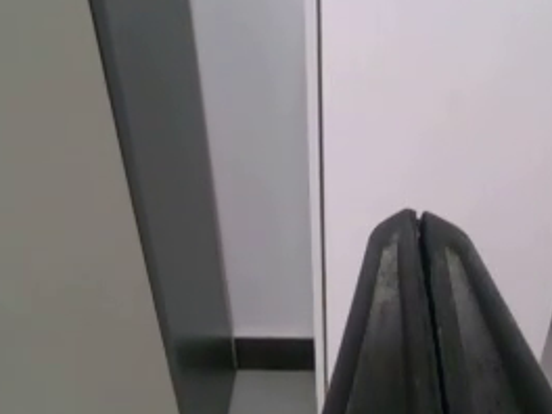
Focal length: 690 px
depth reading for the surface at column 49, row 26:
56.8 centimetres
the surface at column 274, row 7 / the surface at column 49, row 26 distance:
30.9 centimetres
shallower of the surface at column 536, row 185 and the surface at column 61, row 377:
the surface at column 536, row 185
